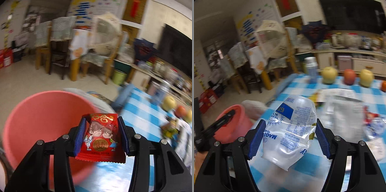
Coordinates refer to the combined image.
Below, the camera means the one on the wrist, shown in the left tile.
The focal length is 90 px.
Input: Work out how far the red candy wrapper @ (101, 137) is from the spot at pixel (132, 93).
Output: From the red candy wrapper @ (101, 137) to the spot at pixel (132, 93) it is 40.0 cm.
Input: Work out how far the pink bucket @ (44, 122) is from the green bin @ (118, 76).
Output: From the pink bucket @ (44, 122) to the green bin @ (118, 76) it is 145.6 cm.
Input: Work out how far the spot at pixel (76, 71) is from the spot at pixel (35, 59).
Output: From the spot at pixel (76, 71) to the spot at pixel (35, 59) it is 173.7 cm.
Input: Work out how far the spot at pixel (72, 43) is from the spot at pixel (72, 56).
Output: From the spot at pixel (72, 43) to the spot at pixel (72, 56) it is 19.9 cm.
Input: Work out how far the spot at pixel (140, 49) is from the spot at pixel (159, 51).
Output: From the spot at pixel (140, 49) to the spot at pixel (159, 51) it is 41.6 cm.
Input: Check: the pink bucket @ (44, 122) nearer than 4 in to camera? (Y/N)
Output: N
